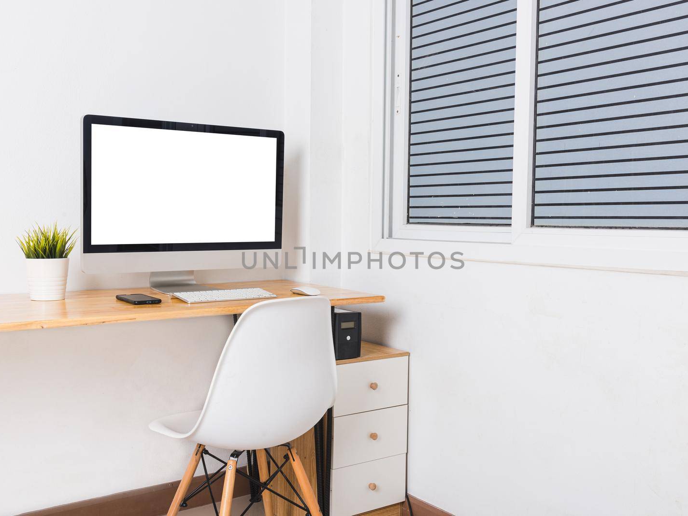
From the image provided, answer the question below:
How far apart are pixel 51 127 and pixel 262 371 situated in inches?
44.7

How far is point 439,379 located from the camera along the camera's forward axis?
2.02m

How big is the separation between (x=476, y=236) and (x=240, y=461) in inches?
49.8

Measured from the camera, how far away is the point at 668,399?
1441mm

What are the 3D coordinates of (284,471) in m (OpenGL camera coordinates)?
(-0.21, -0.73, -2.09)

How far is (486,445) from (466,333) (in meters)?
0.35

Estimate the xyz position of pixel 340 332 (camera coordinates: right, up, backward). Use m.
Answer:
(-0.01, -0.24, -1.98)

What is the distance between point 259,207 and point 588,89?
1.09 metres

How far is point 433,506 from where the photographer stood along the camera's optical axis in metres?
2.04

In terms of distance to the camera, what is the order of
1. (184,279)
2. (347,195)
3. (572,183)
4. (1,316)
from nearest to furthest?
(1,316)
(572,183)
(184,279)
(347,195)

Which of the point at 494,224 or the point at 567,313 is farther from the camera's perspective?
the point at 494,224

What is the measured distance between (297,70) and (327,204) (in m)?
0.54

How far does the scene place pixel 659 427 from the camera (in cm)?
146

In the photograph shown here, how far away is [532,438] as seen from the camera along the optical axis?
174 cm

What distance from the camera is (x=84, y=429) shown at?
6.66 feet

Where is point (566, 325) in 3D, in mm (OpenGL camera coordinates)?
(609, -185, -1649)

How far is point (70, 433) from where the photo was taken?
2001 mm

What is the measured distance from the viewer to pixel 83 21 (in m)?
2.01

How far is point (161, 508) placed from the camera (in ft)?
7.15

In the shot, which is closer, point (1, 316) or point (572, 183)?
point (1, 316)

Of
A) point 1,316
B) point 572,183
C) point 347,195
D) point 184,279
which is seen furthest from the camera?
point 347,195

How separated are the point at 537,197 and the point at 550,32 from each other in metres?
0.48

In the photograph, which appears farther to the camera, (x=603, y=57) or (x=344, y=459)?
(x=344, y=459)
